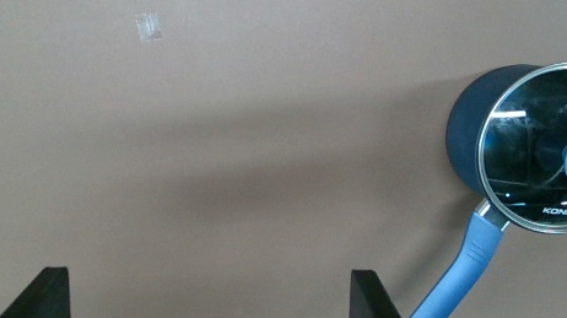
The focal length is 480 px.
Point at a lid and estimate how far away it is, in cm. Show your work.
Position in the image: (552, 145)
Edge pixels: (554, 65), (554, 231)
Apparent size = 231 - 65 = 166 px
Real size ≈ 16.4 cm
Distance = focal length × real size / apparent size = 480 × 16.4 / 166 = 47.4 cm
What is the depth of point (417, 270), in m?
0.560
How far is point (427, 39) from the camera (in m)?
0.525
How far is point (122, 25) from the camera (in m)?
0.520
